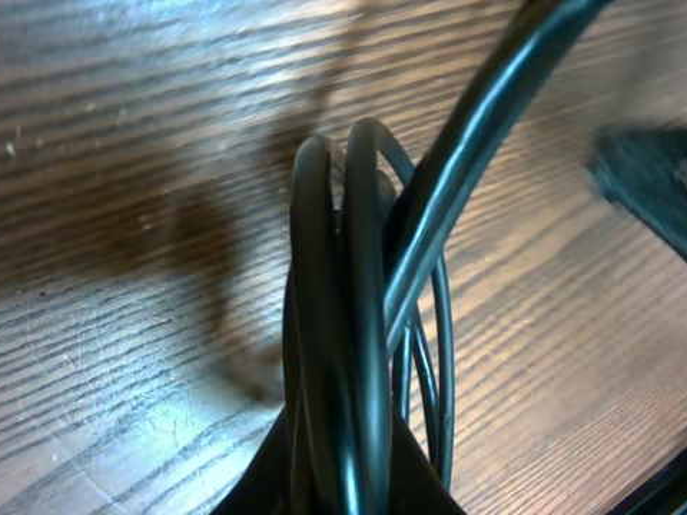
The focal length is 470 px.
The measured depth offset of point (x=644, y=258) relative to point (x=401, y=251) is 12 cm.
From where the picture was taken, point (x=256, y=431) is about 14 cm away.
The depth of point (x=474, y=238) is 15 cm.
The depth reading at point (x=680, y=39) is 17 cm.
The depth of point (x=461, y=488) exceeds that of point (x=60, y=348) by 9 cm.
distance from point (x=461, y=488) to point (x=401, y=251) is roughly 16 cm
